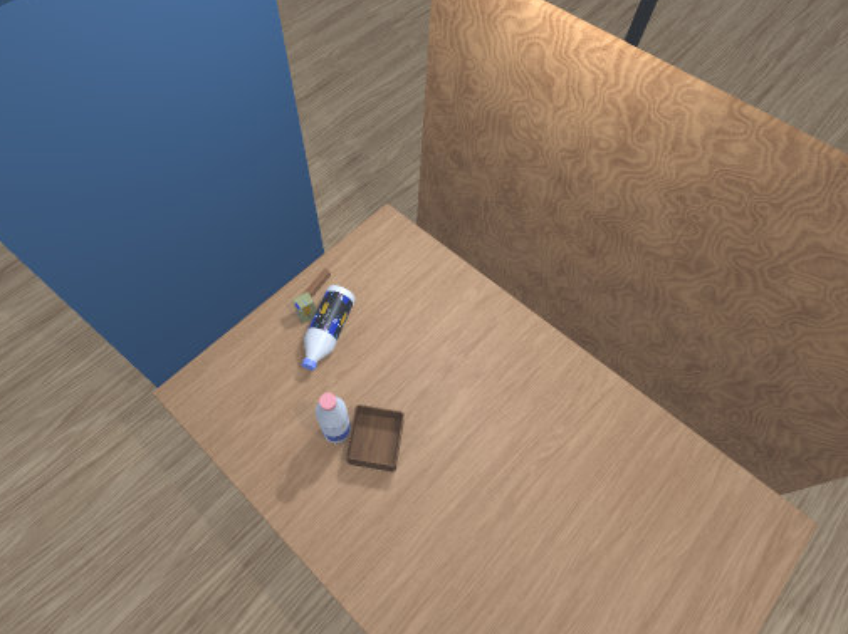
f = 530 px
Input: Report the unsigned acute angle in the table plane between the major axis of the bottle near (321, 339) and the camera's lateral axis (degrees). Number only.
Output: 73
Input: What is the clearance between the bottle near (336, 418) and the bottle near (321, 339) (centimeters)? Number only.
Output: 10
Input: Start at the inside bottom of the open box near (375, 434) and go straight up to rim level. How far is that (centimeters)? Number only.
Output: 5
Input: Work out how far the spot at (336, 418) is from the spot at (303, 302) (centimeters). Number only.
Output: 30
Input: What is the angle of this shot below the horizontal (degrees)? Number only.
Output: 61
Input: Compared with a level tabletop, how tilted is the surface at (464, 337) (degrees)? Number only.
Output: 0
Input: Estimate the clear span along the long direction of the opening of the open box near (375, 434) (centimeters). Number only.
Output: 10
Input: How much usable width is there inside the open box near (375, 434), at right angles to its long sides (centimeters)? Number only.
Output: 9
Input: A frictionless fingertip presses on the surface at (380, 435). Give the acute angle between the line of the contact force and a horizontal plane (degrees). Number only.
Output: 90
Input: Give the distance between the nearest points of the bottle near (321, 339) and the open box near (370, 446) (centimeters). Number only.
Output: 13
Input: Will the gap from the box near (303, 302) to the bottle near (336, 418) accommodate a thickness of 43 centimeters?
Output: No.
